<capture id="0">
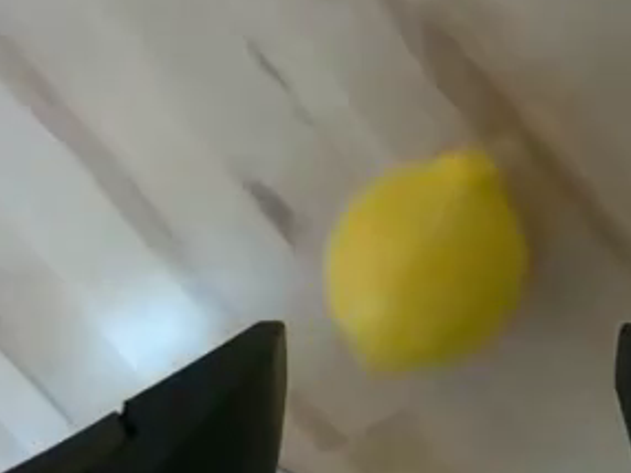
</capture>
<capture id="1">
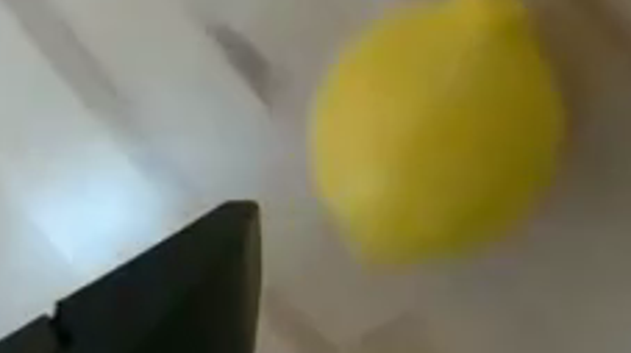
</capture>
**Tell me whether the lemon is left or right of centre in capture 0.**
right

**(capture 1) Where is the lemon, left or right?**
right

